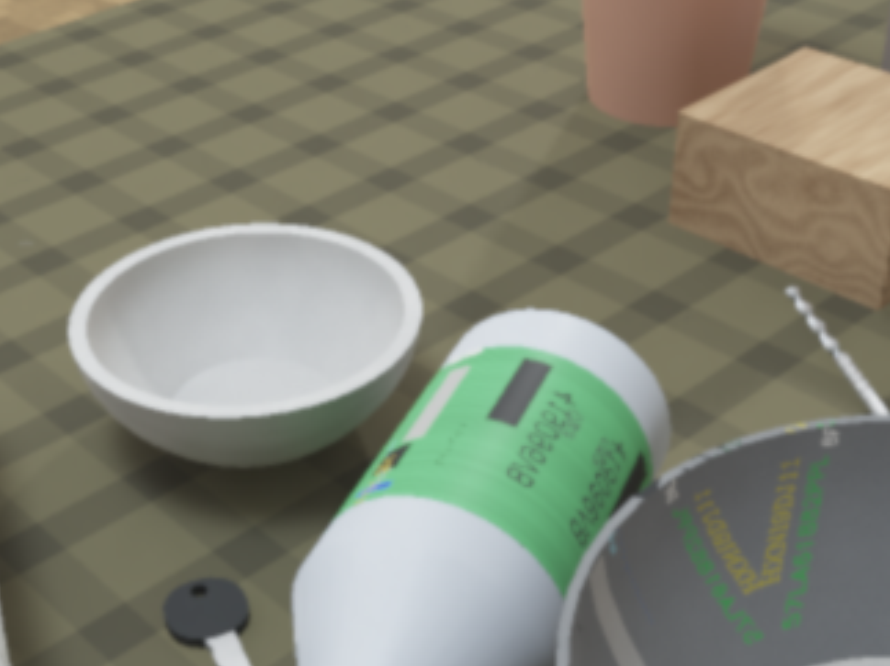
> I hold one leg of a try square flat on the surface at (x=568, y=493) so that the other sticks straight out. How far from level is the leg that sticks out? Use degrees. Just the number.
46
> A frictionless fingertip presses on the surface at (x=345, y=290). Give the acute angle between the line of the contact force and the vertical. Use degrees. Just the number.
64
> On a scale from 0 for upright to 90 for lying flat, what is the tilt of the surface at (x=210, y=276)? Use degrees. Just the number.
25
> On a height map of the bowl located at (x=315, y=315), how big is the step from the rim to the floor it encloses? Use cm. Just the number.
2.9
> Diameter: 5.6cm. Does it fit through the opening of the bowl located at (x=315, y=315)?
Yes.
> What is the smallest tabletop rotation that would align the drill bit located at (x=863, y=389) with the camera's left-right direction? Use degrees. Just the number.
80
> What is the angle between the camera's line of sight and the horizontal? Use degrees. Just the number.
34
